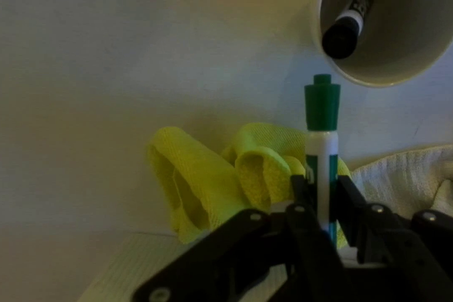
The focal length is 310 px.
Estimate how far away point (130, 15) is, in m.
0.264
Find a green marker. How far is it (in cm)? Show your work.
Position in the image: (322, 107)
Edge pixels: (305, 159), (337, 159)
Size in the image = 337 - 305 = 32 px
Actual size: about 1.6 cm
Distance from the camera = focal length * actual size / size in the image = 310 * 1.6 / 32 = 15.5 cm
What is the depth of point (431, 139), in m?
0.305
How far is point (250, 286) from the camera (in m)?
0.116
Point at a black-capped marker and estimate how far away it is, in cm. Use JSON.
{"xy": [341, 40], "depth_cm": 16.0}
